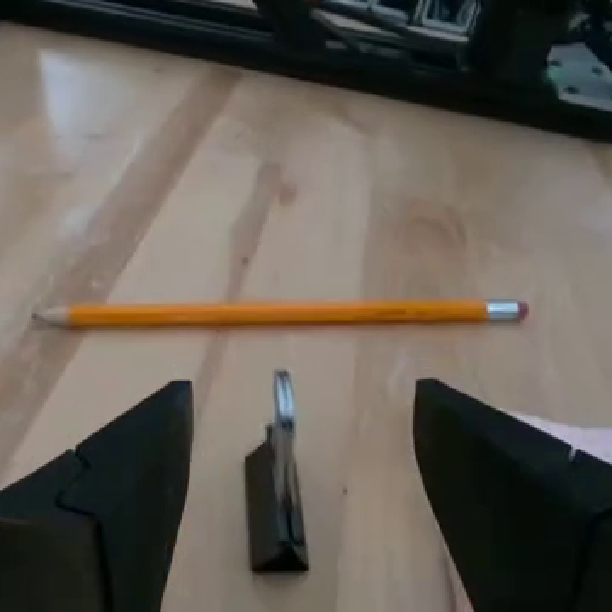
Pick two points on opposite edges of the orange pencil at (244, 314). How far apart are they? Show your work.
Actual size ≈ 18.7 cm
Endpoints: (36, 317), (527, 310)
Size in the image = √((527 - 36)² + (317 - 310)²) = 491 px
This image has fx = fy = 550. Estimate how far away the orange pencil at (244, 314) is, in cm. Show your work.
Depth = focal length · actual size / size in the image = 550 · 18.7 / 491 = 20.9 cm
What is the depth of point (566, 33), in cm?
34.5
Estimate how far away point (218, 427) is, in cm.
16.8
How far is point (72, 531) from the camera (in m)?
0.053
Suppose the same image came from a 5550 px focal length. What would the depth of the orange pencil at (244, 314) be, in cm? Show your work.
Depth = focal length · actual size / size in the image = 5550 · 18.7 / 491 = 211.4 cm
